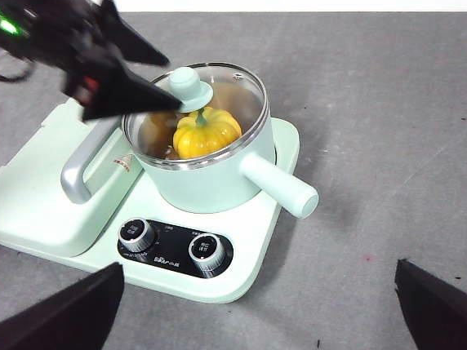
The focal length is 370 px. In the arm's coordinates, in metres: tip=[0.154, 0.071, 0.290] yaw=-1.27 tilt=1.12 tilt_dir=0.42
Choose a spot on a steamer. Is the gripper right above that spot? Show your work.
Steamer: at (220, 183)
Spot straight below the gripper: below the image
Error right in the image ≈ -0.078 m
Error up in the image ≈ 0.194 m
Image right, in the arm's axes = (cos(yaw), sin(yaw)) = (cos(-1.27), sin(-1.27)) = (0.296, -0.955)
Image up, in the arm's axes = (-sin(yaw), cos(yaw)) = (0.955, 0.296)
Move = error right · image right + error up · image up = -0.078 · (0.296, -0.955) + 0.194 · (0.955, 0.296) = (0.162, 0.132) m
Goal = tip + move = (0.154, 0.071) + (0.162, 0.132) = (0.316, 0.203) m
Length of the move = √(0.162² + 0.132²) = 0.209 m
Lined up (within 0.02 m)? 0.209 ≥ 0.02, so no
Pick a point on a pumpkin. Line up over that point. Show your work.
Pumpkin: at (206, 131)
Spot straight below the gripper: below the image
Error right in the image ≈ -0.098 m
Error up in the image ≈ 0.269 m
Image right, in the arm's axes = (cos(yaw), sin(yaw)) = (cos(-1.27), sin(-1.27)) = (0.296, -0.955)
Image up, in the arm's axes = (-sin(yaw), cos(yaw)) = (0.955, 0.296)
Move = error right · image right + error up · image up = -0.098 · (0.296, -0.955) + 0.269 · (0.955, 0.296) = (0.228, 0.173) m
Goal = tip + move = (0.154, 0.071) + (0.228, 0.173) = (0.382, 0.244) m
Length of the move = √(0.228² + 0.173²) = 0.286 m
Lined up already (within 0.02 m)? 0.286 ≥ 0.02, so no
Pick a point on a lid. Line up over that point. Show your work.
Lid: at (236, 85)
Spot straight below the gripper: below the image
Error right in the image ≈ -0.057 m
Error up in the image ≈ 0.310 m
Image right, in the arm's axes = (cos(yaw), sin(yaw)) = (cos(-1.27), sin(-1.27)) = (0.296, -0.955)
Image up, in the arm's axes = (-sin(yaw), cos(yaw)) = (0.955, 0.296)
Move = error right · image right + error up · image up = -0.057 · (0.296, -0.955) + 0.310 · (0.955, 0.296) = (0.279, 0.146) m
Goal = tip + move = (0.154, 0.071) + (0.279, 0.146) = (0.433, 0.217) m
Length of the move = √(0.279² + 0.146²) = 0.315 m
Lined up already (within 0.02 m)? 0.315 ≥ 0.02, so no
